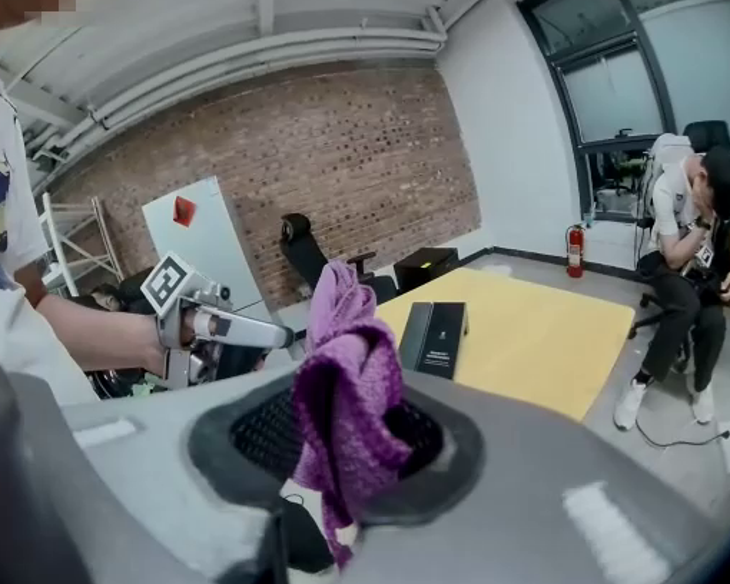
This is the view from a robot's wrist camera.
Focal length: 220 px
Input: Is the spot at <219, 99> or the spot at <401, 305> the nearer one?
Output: The spot at <401, 305>
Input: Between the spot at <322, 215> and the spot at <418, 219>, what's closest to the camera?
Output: The spot at <322, 215>
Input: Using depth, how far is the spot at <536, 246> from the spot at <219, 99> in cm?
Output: 324 cm
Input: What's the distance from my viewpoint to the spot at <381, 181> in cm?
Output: 188 cm
